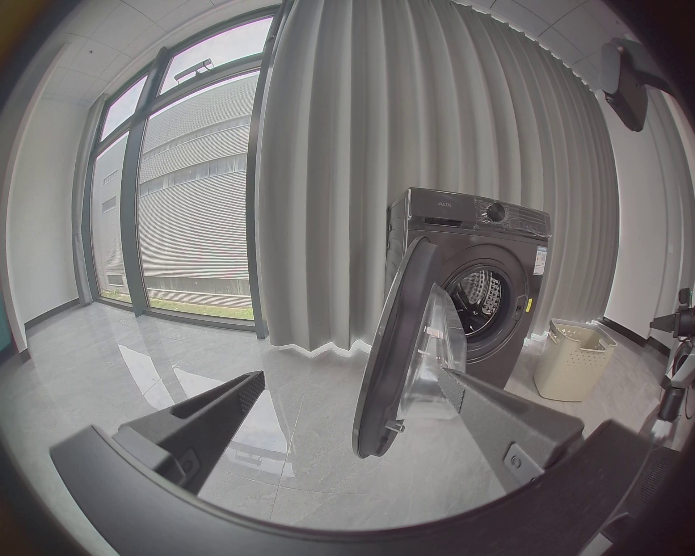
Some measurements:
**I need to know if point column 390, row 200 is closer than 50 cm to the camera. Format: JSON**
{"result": false}

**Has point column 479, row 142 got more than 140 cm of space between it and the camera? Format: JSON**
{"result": false}

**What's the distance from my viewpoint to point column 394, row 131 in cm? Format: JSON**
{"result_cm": 78.8}

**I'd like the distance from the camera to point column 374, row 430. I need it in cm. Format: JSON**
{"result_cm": 18.6}

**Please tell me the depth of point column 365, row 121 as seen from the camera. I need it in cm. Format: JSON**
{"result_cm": 77.7}

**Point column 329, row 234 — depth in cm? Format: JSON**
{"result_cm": 94.6}

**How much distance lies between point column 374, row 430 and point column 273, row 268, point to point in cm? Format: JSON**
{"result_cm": 91.9}

